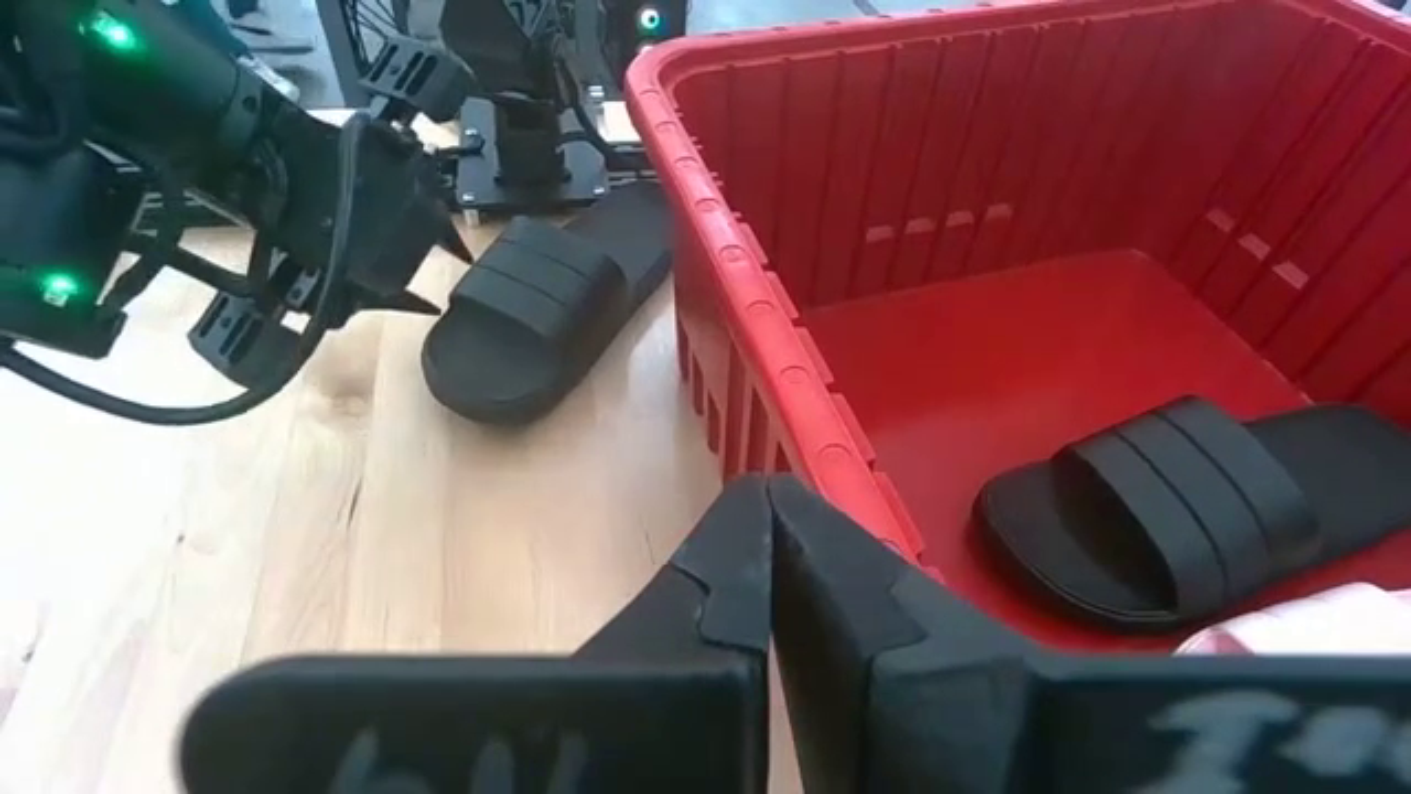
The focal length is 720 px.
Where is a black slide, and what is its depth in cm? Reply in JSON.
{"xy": [1178, 510], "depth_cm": 35.2}
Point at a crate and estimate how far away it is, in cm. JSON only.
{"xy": [1046, 210], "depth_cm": 53.8}
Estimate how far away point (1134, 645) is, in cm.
36.8
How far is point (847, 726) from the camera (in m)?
0.066
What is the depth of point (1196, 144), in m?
0.512
